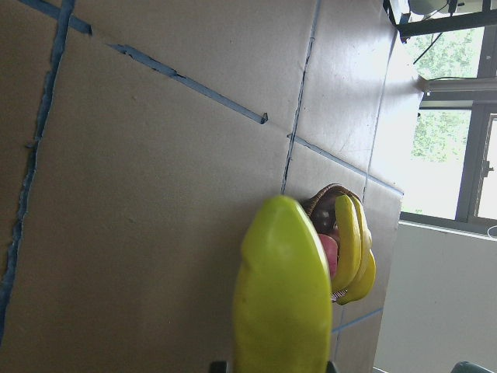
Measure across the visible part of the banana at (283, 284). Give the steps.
Real size: about 3.6 cm
Edges: (236, 284), (329, 284)
Apparent size = 329 - 236 = 93 px
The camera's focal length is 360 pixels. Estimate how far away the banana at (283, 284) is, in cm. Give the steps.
Depth = focal length * real size / apparent size = 360 * 3.6 / 93 = 13.9 cm
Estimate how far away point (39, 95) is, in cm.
29.2
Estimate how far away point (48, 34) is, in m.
0.291
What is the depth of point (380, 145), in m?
0.987
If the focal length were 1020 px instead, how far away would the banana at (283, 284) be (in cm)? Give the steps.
Depth = focal length * real size / apparent size = 1020 * 3.6 / 93 = 39.5 cm
